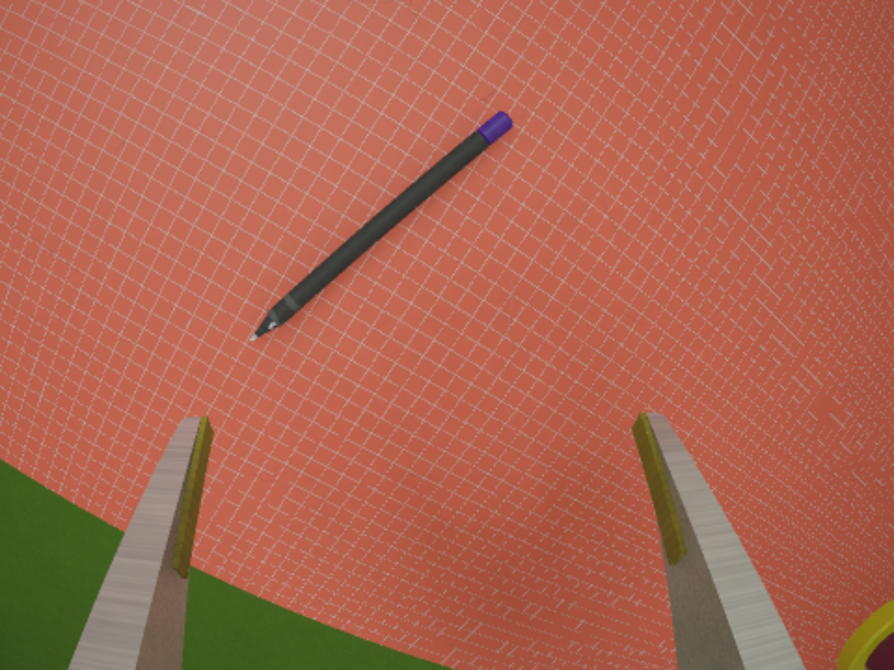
Question: Report the distance the pen seen at (386,220) lies ahead of the fingertips along the gripper's heading. (Unit: inches) A rough figure will do.
Answer: 4 in

Question: How far should the hand move laterally to line up with the point at (535,393) (inches)? A rough figure will do.
Answer: 2 in right

Question: What's the distance between the gripper's fingertips and the point at (880,373) (inches)? A rough figure will do.
Answer: 12 in

Question: Would you need to slide right to line up with the point at (367,287)?
Answer: no

